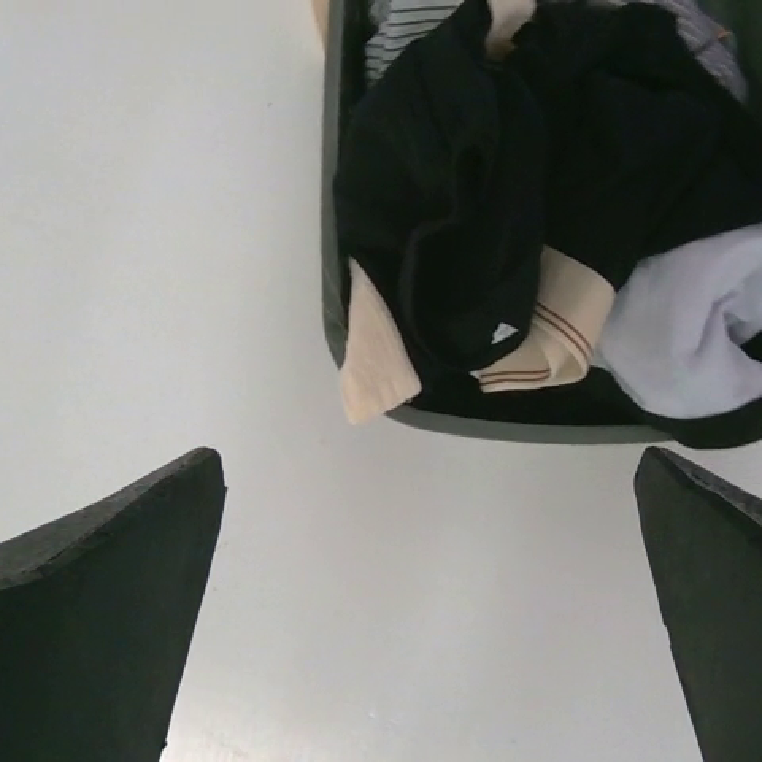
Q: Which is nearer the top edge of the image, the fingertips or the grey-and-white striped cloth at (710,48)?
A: the grey-and-white striped cloth at (710,48)
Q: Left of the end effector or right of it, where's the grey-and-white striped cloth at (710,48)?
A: right
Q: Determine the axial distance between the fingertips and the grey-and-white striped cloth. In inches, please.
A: 10.7 in
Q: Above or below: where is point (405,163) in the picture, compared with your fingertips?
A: above
